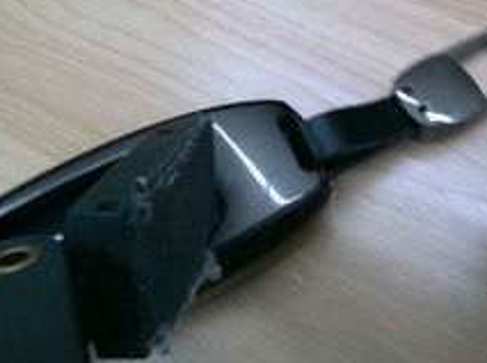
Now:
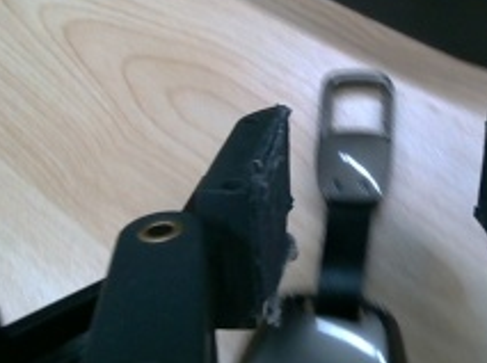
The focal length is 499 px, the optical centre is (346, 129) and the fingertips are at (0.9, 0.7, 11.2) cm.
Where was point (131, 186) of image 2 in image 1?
[16, 72]
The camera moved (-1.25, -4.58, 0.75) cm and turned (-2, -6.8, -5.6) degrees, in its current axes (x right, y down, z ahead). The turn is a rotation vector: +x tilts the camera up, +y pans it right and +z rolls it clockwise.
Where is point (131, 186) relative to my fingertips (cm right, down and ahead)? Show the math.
Match in image 1: (16, 72)
Lens distortion: small
With the camera's turn undone = (16, 72) rotated by (2, 6.8, 5.6) degrees = (101, 31)
Parallax in y = 31 - 186 = -155 px
Pixels from centre = 31 - 129 = -98 px
Depth = (focal length · move down - pixels from centre · move ahead) / parallax = (499 · (-4.58) - (-98) · 0.75) / (-155) = (-2285.42 - (-73.5)) / (-155) = -2211.92 / (-155) = 14.3 cm
Right of the camera = (x - centre x) · depth / focal length = (131 - 346) · 14.3 / 499 = -6.2 cm
Down from the camera = (y - centre y) · depth / focal length = (186 - 129) · 14.3 / 499 = 1.6 cm
Offset = (right, down, depth) - fingertips = (-6.2, 1.6, 14.3) - (0.9, 0.7, 11.2) = (-7.1, 0.9, 3.1) cm
Would closing now pinch that exact spot? no
